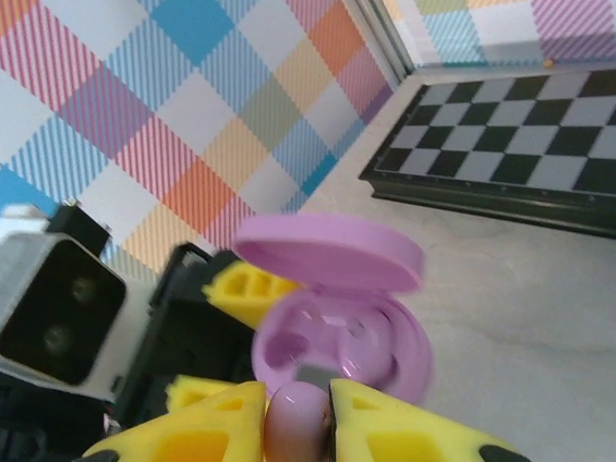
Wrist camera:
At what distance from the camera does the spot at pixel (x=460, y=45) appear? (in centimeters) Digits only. 68.2
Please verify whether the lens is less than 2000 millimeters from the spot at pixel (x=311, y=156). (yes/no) yes
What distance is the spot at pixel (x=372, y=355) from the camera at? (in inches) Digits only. 4.6
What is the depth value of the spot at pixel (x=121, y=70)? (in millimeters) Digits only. 547
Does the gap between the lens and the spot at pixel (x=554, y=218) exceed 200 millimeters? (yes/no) yes
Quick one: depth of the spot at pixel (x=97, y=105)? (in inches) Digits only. 21.3
